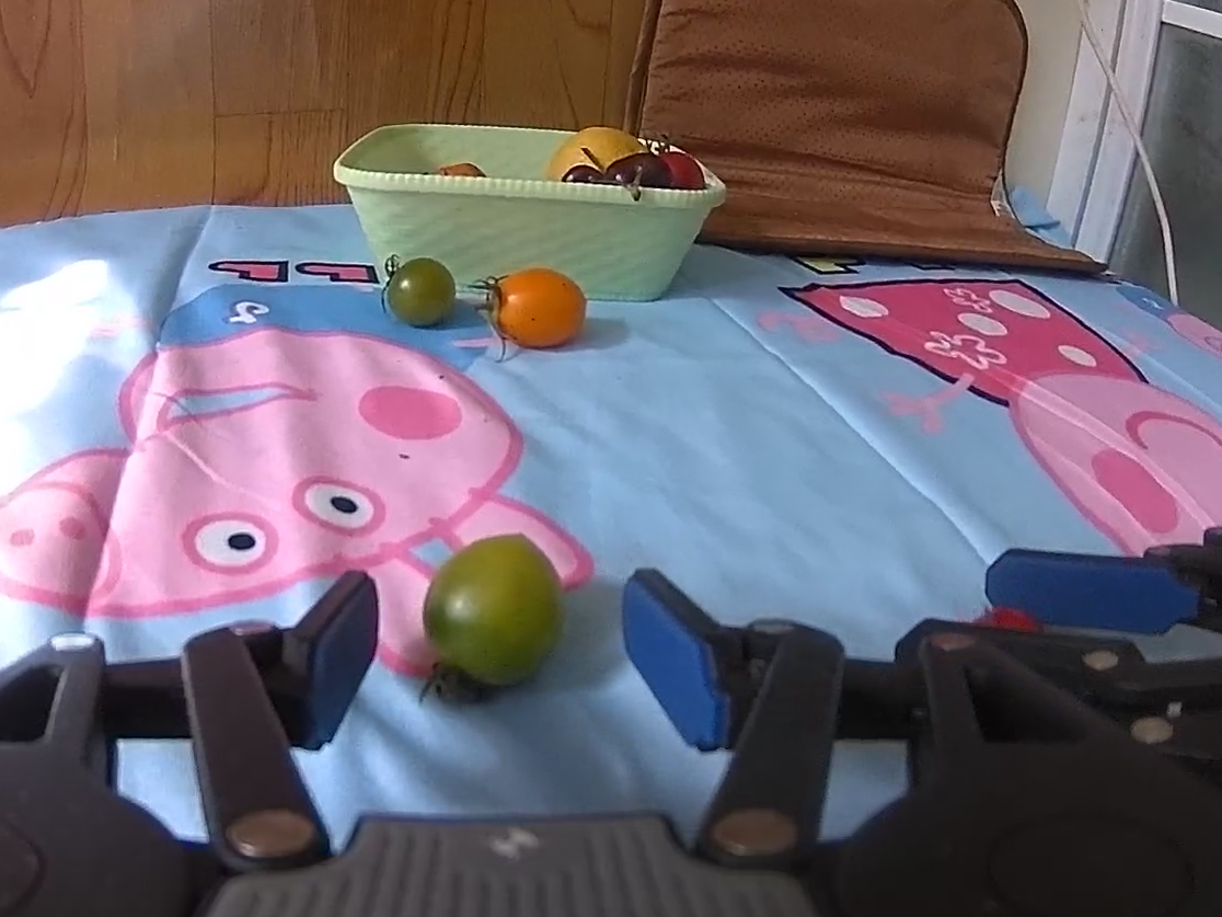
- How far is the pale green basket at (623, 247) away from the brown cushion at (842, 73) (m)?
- 0.344 metres.
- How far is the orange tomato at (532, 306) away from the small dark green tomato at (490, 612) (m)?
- 0.173 metres.
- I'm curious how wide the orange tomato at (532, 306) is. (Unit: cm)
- 3.6 centimetres.
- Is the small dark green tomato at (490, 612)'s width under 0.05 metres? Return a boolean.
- True
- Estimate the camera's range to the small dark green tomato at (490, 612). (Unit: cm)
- 13.8 centimetres.
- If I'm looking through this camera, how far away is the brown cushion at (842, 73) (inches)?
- 21.6 inches.
